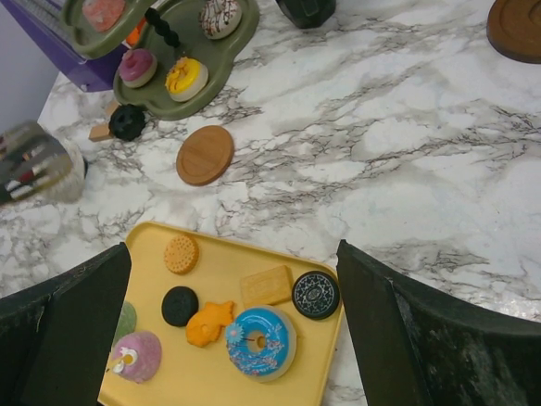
Someone directly in front of the camera, looking back at it, wants to face the pink sprinkled sweet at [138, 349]. Should they turn right or left?
(1) left
(2) right
Answer: 2
If only the left half of the picture were blacked out, would the pink sprinkled sweet be mostly blacked out too?
(1) yes
(2) no
Answer: 1
